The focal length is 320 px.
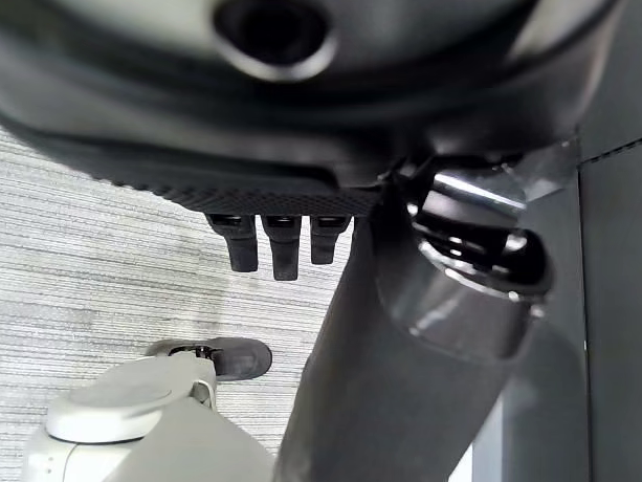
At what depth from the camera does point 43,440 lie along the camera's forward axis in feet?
0.69

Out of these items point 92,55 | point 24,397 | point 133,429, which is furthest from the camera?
point 24,397

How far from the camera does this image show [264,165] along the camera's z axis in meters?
0.06

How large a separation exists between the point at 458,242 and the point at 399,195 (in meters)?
0.02

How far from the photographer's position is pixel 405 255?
0.249 ft

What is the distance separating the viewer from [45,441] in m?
0.21

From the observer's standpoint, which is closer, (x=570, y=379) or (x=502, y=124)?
(x=502, y=124)

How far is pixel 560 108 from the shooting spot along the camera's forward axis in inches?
2.16

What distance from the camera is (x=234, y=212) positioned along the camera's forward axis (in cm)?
9.3

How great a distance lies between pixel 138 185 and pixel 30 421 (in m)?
0.63

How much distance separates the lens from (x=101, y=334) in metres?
0.51

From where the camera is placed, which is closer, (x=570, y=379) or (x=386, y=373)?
(x=386, y=373)

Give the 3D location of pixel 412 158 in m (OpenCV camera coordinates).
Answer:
(0.019, -0.017, 0.065)

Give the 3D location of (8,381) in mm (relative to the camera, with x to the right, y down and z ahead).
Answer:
(-461, 208, 470)

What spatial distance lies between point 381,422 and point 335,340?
0.085 feet

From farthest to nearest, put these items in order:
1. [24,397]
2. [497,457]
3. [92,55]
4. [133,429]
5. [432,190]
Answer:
[497,457] > [24,397] > [133,429] > [432,190] > [92,55]

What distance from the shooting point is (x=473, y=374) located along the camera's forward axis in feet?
0.24

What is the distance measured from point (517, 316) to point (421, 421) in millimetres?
37

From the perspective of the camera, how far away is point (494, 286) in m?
0.07

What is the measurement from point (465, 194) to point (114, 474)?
0.23 m

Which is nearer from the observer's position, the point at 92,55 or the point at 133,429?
the point at 92,55

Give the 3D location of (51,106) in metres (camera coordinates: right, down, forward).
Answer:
(-0.043, -0.022, 0.053)

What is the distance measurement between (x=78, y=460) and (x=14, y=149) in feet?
1.67
